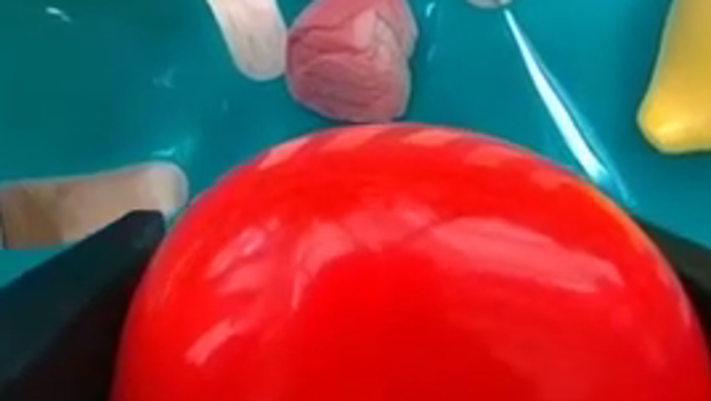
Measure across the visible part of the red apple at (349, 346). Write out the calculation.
True span ≈ 5.1 cm
Opposite edges: (120, 346), (707, 346)
Span in the image = 707 − 120 = 587 px
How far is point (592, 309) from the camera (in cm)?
6.7
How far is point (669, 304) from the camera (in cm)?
7.2
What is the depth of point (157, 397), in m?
0.071
